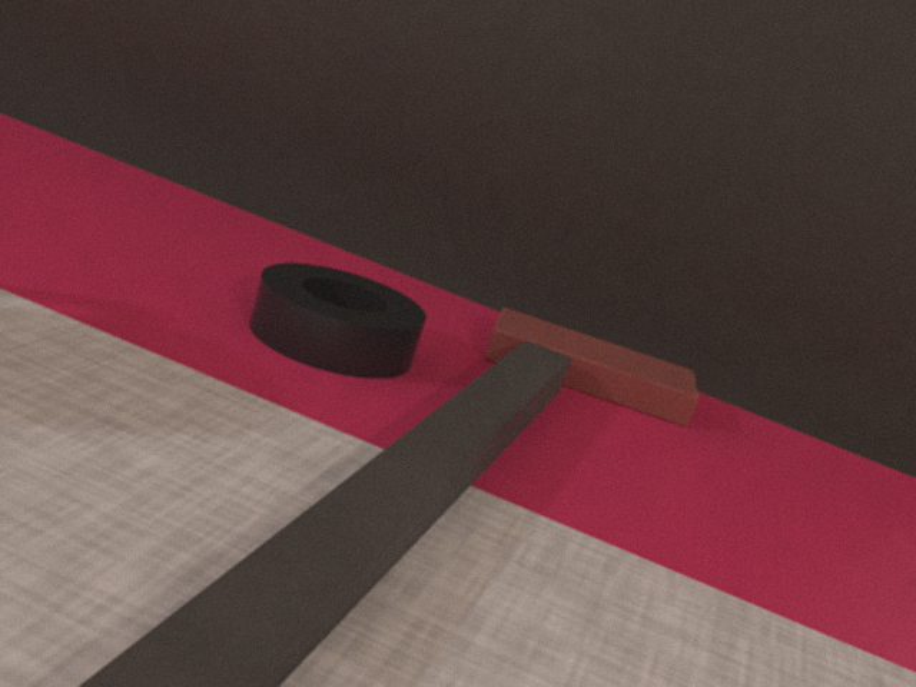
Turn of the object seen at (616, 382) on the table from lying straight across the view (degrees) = 8
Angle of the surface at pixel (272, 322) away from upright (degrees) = 0
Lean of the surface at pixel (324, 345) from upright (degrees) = 0
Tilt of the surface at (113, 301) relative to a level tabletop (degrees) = 0
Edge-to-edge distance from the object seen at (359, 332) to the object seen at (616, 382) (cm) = 3.6
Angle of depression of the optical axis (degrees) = 17
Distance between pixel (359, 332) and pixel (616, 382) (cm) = 11.4
